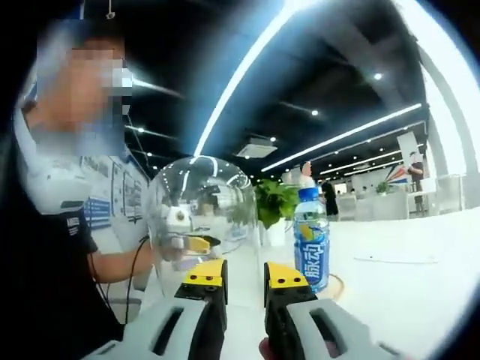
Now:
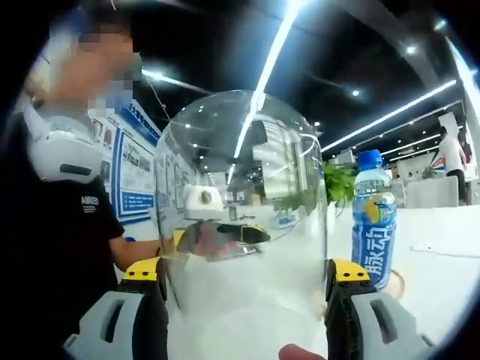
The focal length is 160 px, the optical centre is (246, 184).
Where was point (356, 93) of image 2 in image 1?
[314, 113]
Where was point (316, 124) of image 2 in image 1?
[272, 139]
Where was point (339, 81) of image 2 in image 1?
[300, 100]
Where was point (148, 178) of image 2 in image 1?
[106, 184]
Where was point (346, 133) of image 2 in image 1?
[301, 149]
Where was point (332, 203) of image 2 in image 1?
[282, 219]
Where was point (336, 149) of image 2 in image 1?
[290, 164]
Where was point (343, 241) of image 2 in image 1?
[292, 252]
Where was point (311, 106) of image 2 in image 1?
[269, 123]
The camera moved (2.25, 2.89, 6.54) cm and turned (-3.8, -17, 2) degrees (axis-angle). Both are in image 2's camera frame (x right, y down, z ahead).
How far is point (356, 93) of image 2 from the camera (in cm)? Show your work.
In image 1: (314, 113)
Lens distortion: too large to triangulate
Depth by eye ≈ 218.3 cm
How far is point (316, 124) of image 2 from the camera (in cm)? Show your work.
In image 1: (272, 139)
Lens distortion: too large to triangulate
Depth by eye ≈ 349.1 cm
